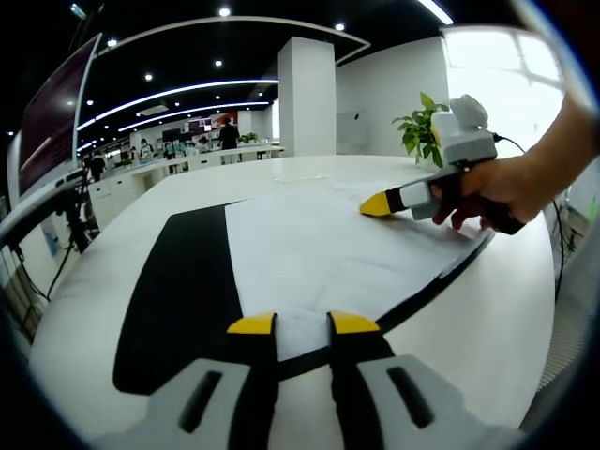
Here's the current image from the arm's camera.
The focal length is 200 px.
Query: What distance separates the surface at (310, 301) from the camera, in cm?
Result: Depth: 13.4 cm.
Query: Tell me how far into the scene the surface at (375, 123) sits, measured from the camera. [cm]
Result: Depth: 278.0 cm.
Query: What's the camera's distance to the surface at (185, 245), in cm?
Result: I'd estimate 21.3 cm.
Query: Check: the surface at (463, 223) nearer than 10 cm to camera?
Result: No.
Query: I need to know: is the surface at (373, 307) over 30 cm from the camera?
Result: No.
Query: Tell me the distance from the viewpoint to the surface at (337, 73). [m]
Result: I'd estimate 3.259 m.
